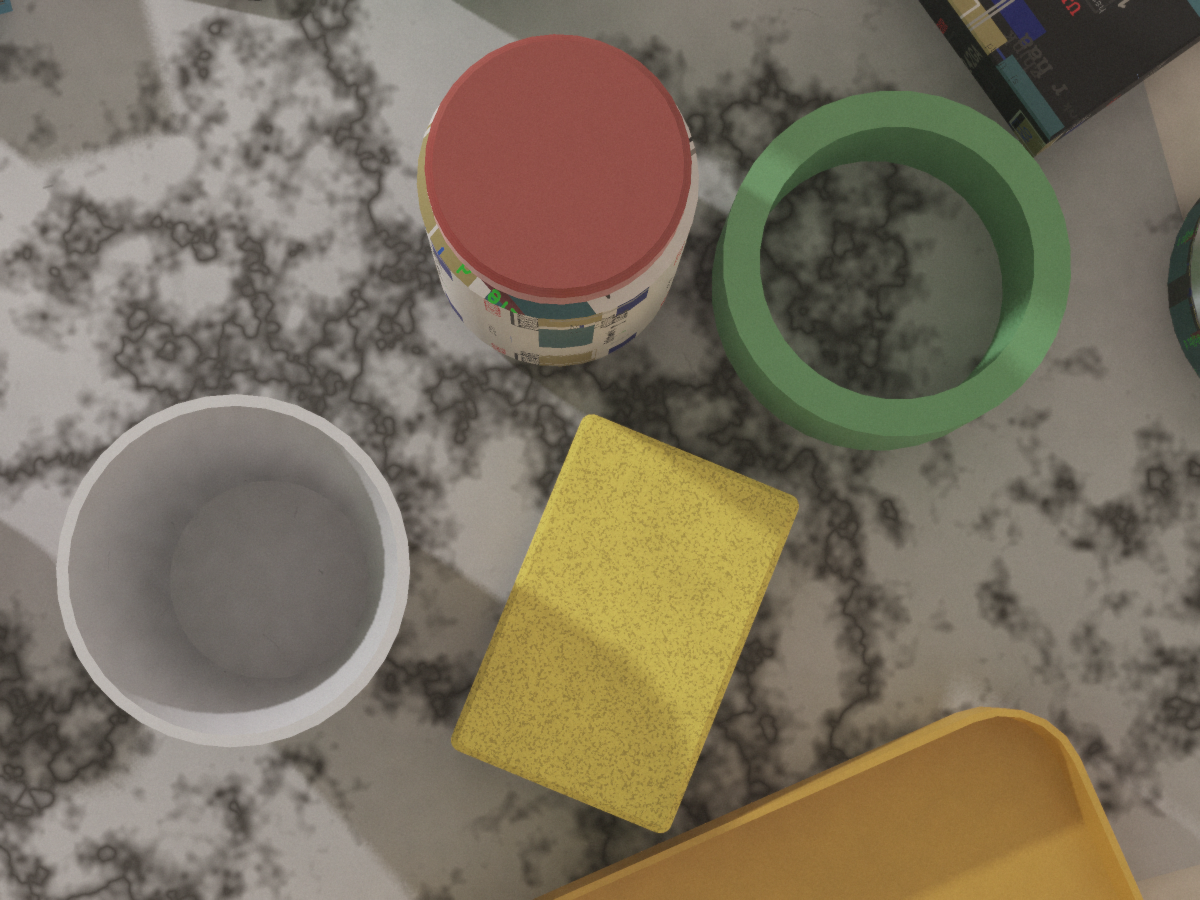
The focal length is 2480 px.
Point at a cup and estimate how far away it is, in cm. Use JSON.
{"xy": [233, 570], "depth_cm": 71.6}
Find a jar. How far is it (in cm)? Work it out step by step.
Location: (557, 197)
Edges: (428, 236), (696, 160)
Apparent size = √((696 − 428)² + (236 − 160)²) = 279 px
Actual size ≈ 7.0 cm
Distance from the camera = focal length × actual size ÷ apparent size = 2480 × 7.0 ÷ 279 = 62.2 cm
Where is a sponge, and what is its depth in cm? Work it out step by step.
Location: (625, 623)
Edges: (556, 791), (694, 455)
Apparent size = √((694 − 556)² + (791 − 455)²) = 363 px
Actual size ≈ 10.0 cm
Distance from the camera = focal length × actual size ÷ apparent size = 2480 × 10.0 ÷ 363 = 68.3 cm
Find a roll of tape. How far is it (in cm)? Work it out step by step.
Location: (957, 163)
Edges: (729, 359), (1045, 178)
Apparent size = √((1045 − 729)² + (359 − 178)²) = 364 px
Actual size ≈ 10.2 cm
Distance from the camera = focal length × actual size ÷ apparent size = 2480 × 10.2 ÷ 364 = 69.5 cm
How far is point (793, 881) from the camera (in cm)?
71.3
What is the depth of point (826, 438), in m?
0.72
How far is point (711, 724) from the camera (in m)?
0.69
